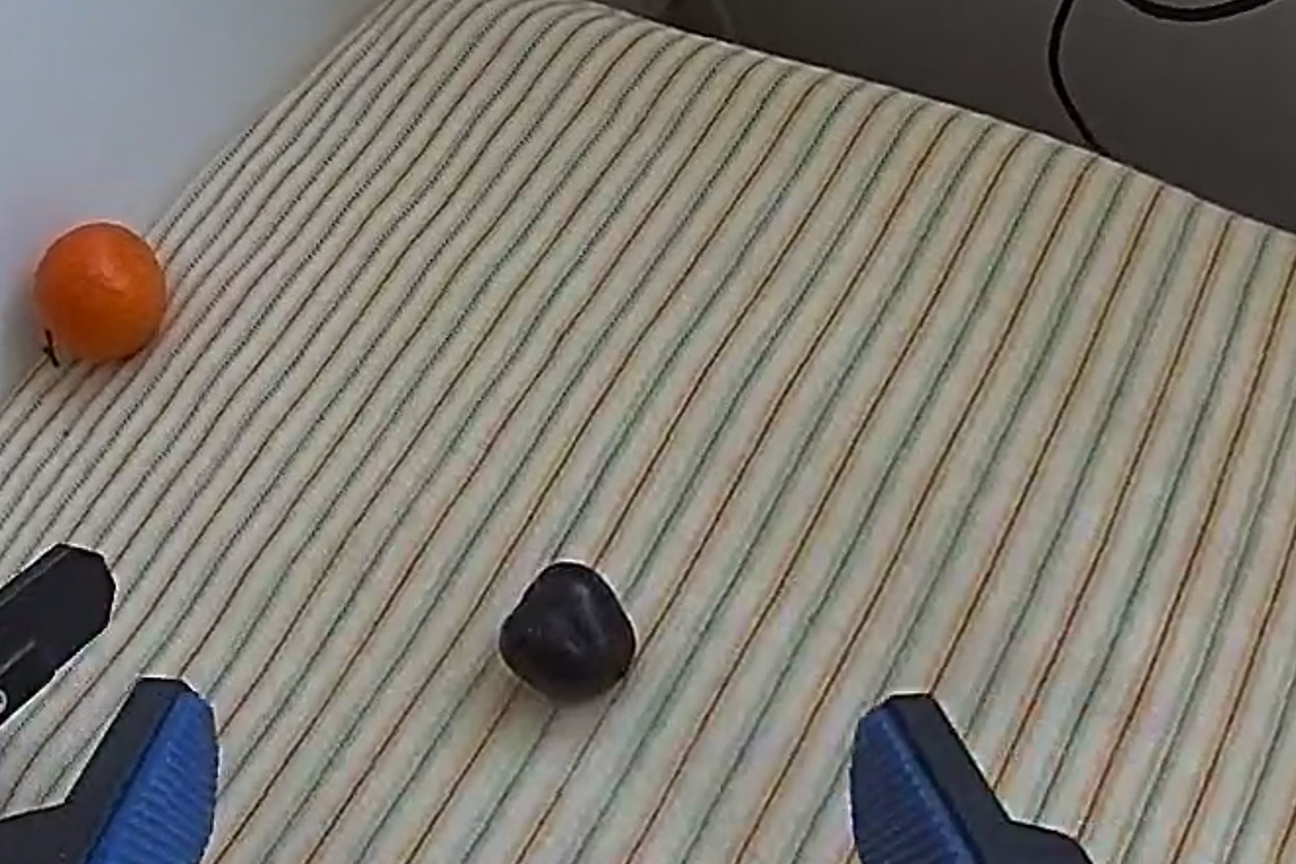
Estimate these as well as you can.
**Check whether the width of the small dark fruit is under 6 cm.
[A] No [B] Yes**
[B] Yes

**Does the large orange at 103,281 or the small dark fruit sit farther from the camera?
[A] the large orange [B] the small dark fruit**
[A] the large orange

